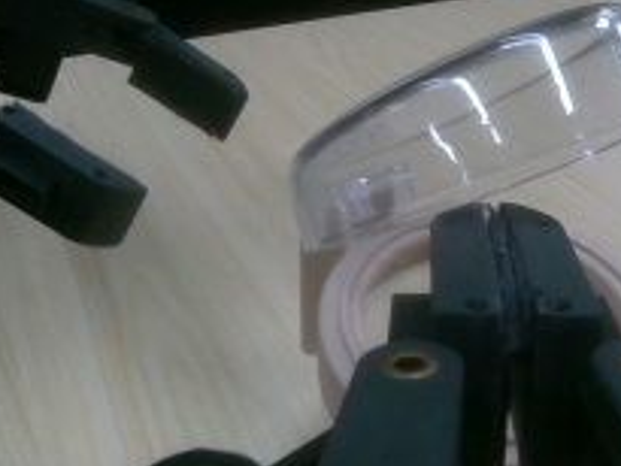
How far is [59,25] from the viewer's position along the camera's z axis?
0.763ft

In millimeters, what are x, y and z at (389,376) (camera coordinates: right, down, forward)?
(8, 14, 65)

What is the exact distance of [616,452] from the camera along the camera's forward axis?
0.058m

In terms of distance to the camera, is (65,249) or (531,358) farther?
(65,249)

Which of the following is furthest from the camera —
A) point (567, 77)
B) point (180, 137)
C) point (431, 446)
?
point (180, 137)

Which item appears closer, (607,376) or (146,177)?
(607,376)

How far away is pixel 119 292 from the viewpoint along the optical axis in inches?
11.59

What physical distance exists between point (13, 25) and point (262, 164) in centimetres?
15.9

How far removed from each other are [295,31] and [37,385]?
35.0 centimetres

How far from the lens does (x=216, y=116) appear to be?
0.249 m

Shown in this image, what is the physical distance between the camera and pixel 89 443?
23.7 centimetres

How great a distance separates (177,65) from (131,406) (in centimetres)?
12.2

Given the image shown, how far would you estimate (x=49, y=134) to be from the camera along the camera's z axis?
18.1 centimetres

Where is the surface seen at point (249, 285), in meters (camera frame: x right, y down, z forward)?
(-0.025, 0.023, 0.295)

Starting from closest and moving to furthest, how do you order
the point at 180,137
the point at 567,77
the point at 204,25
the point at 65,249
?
the point at 567,77
the point at 65,249
the point at 180,137
the point at 204,25

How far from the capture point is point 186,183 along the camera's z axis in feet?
1.174

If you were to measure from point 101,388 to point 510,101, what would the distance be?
190 millimetres

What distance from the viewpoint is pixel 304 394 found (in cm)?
24.7

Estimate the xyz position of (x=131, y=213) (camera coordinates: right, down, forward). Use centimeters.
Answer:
(-4.6, -0.5, 18.7)

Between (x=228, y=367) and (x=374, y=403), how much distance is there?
0.668 ft

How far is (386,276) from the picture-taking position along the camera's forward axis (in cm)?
16.0

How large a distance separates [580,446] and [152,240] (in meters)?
0.271

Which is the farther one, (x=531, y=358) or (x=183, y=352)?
(x=183, y=352)
